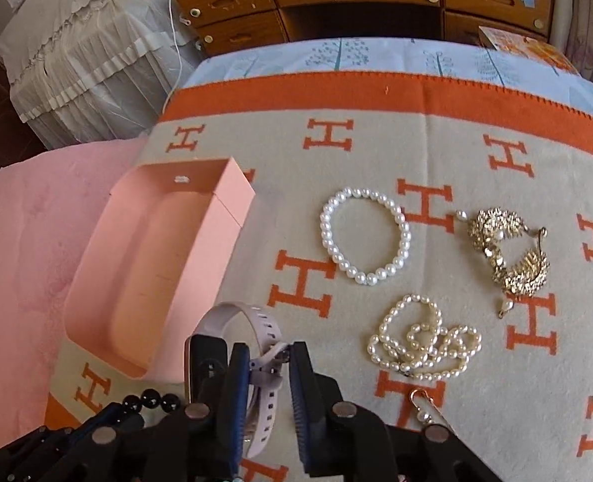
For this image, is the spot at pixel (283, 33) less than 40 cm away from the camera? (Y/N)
N
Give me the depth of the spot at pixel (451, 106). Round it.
26 cm
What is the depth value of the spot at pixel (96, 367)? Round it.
23 cm
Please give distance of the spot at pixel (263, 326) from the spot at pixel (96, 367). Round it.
21 cm
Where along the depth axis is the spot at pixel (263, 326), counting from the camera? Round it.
13 cm
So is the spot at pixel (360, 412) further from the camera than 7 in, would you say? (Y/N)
N
